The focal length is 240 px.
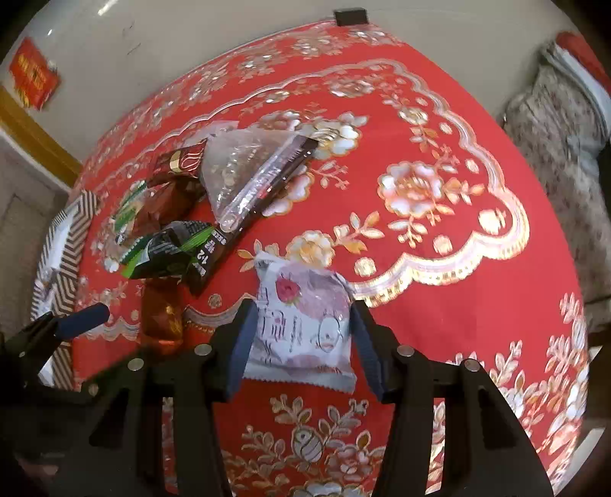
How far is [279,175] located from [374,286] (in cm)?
10.2

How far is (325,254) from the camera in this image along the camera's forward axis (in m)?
0.146

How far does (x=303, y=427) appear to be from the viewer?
4.28 inches

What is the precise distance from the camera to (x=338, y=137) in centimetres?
18.0

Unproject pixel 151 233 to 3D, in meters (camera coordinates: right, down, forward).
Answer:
(-0.118, -0.013, 0.157)

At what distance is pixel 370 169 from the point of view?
0.525 feet

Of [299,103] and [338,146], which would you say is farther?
[299,103]

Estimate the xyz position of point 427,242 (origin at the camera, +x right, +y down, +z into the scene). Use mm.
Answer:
(77, -5, 130)

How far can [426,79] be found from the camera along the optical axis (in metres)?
0.187

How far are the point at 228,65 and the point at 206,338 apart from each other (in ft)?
1.530

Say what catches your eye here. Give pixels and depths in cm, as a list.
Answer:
- white snack packet [302,324]: 10.9 cm
- red floral tabletop [438,268]: 12.3 cm

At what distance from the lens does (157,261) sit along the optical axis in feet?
0.456

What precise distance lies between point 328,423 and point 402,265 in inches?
4.00

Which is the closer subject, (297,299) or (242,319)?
(242,319)

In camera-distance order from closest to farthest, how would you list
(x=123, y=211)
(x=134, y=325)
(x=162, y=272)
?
(x=162, y=272)
(x=134, y=325)
(x=123, y=211)

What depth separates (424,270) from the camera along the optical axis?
0.410 feet

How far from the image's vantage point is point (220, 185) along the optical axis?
0.511 feet

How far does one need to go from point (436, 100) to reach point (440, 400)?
0.251 metres
